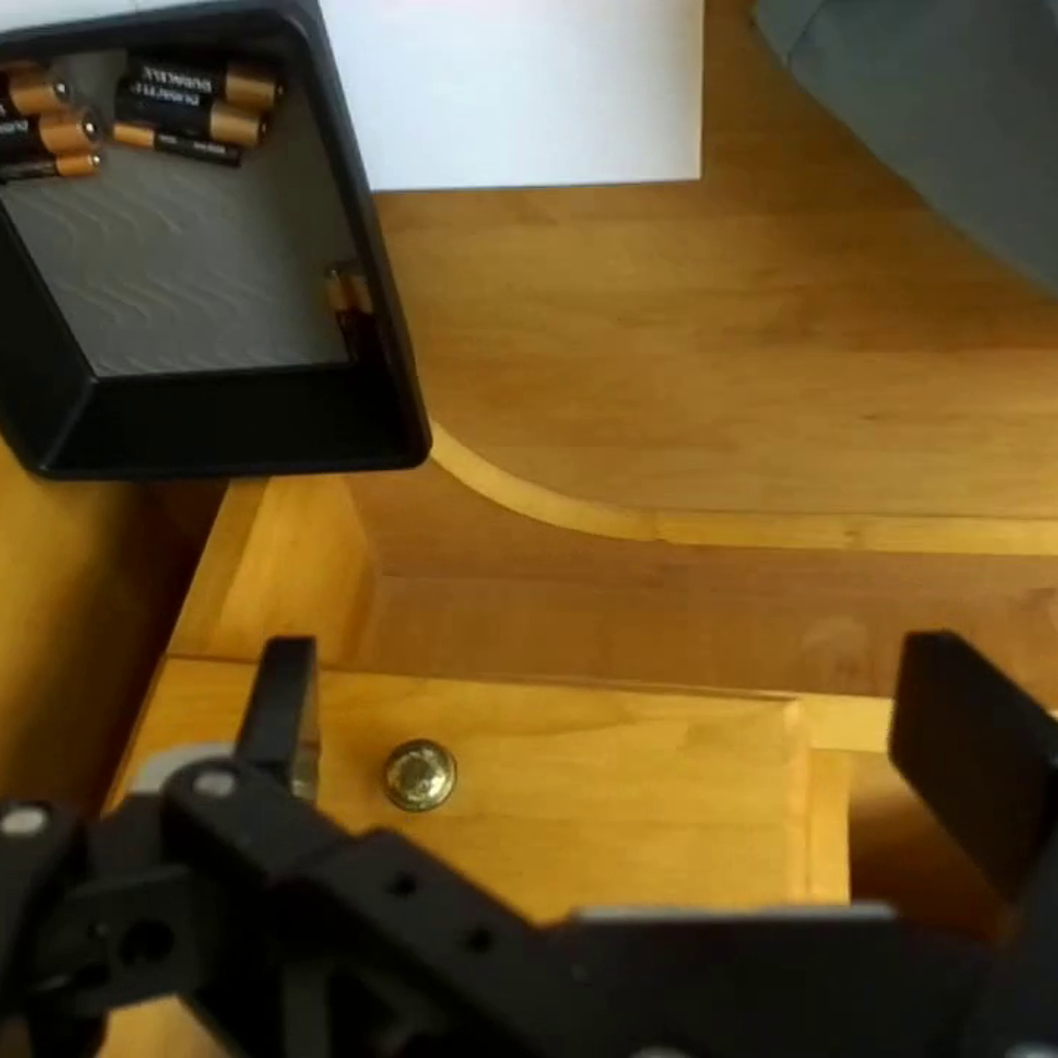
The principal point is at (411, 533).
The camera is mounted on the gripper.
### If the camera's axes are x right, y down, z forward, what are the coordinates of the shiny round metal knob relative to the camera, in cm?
0.3, 6.5, 30.6

